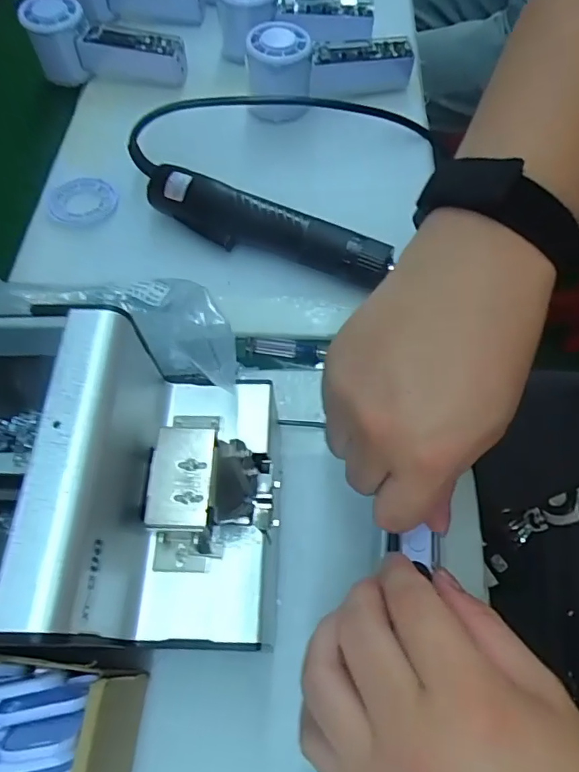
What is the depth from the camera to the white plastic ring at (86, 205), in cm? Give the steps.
Edges: (46, 203), (118, 203)
Actual size across the line of sight ≈ 6.0 cm
Size in pixels = 118 − 46 = 72 px
Focal length ≈ 520 px
Depth = focal length × actual size / size in pixels = 520 × 6.0 / 72 = 43.3 cm
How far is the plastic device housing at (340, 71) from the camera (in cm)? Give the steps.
Edges: (246, 67), (412, 67)
Actual size across the line of sight ≈ 14.7 cm
Size in pixels = 412 − 246 = 166 px
Depth = focal length × actual size / size in pixels = 520 × 14.7 / 166 = 46.0 cm
